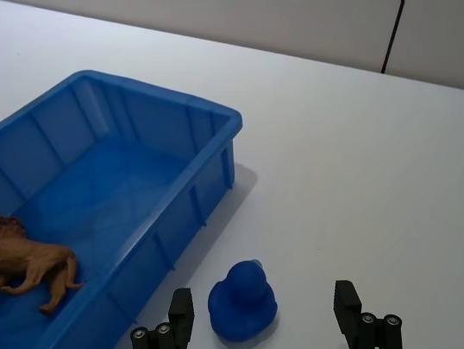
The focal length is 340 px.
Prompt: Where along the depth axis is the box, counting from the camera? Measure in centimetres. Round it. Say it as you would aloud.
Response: thirty centimetres

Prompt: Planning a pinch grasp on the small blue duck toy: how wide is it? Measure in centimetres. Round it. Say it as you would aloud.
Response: five centimetres

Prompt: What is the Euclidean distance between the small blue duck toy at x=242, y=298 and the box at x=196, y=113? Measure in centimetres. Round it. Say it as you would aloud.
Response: seventeen centimetres

